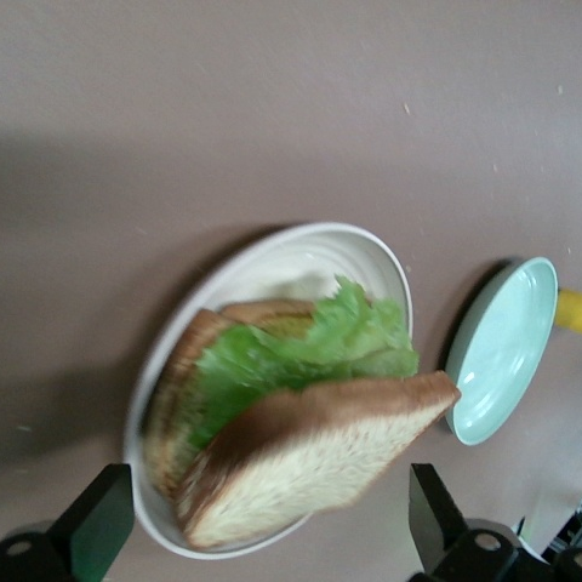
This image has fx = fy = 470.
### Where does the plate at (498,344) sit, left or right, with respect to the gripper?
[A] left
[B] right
[B]

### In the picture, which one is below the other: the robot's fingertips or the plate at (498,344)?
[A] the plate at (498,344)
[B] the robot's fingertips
[B]

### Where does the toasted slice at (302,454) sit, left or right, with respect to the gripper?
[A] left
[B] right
[B]

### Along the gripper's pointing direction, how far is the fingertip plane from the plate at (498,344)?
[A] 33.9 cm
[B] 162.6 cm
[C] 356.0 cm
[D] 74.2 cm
[A]

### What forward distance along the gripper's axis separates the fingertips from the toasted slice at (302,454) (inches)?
0.9 in

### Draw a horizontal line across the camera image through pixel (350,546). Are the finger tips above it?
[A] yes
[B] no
[A]

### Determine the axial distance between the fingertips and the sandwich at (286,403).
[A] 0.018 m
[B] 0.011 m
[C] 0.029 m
[C]

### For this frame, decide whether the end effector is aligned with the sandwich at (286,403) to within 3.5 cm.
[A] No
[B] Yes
[B]

